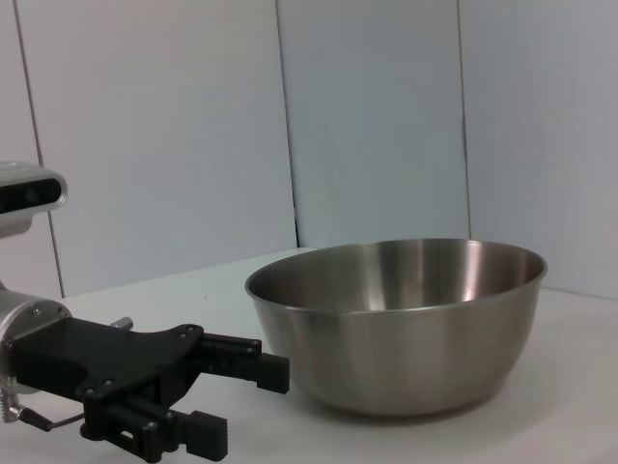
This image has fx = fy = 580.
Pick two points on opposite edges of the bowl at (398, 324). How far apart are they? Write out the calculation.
True size ≈ 18.1 cm
Edge pixels: (267, 337), (533, 319)
Apparent size = √((533 - 267)² + (337 - 319)²) = 267 px
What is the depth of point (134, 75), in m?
0.873
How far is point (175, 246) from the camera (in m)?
0.937
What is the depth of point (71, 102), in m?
0.828
